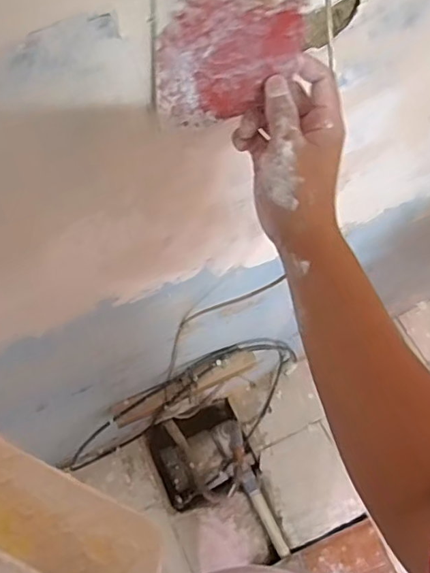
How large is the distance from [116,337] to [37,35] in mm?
592

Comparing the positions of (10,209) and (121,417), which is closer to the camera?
(10,209)

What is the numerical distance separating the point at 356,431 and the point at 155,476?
1.16 m

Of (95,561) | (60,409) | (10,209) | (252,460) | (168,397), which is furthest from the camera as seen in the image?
(252,460)

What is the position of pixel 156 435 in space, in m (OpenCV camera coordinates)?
(-0.171, 0.432, 1.533)

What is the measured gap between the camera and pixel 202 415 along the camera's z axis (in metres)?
1.55

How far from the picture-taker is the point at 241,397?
1.57 meters

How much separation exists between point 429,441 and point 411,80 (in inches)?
15.08

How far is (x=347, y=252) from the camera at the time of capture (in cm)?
41.8

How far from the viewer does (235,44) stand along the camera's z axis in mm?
386

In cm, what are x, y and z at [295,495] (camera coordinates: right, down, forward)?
(22.0, 57.6, 148.3)

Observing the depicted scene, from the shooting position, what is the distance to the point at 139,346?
0.96m

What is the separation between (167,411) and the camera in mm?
1500

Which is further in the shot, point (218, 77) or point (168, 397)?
point (168, 397)

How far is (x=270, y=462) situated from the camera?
151.8 cm

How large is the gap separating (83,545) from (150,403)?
75.6 cm

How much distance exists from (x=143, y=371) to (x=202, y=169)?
0.59m

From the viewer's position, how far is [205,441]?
1528 mm

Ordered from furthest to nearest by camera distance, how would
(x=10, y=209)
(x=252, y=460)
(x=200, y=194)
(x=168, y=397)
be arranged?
(x=252, y=460) > (x=168, y=397) > (x=200, y=194) > (x=10, y=209)

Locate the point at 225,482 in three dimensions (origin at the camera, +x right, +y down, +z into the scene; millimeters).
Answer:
(26, 532, 1445)

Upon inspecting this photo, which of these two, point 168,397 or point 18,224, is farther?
point 168,397

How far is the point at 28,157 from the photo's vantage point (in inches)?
16.52

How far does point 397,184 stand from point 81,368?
2.003 ft
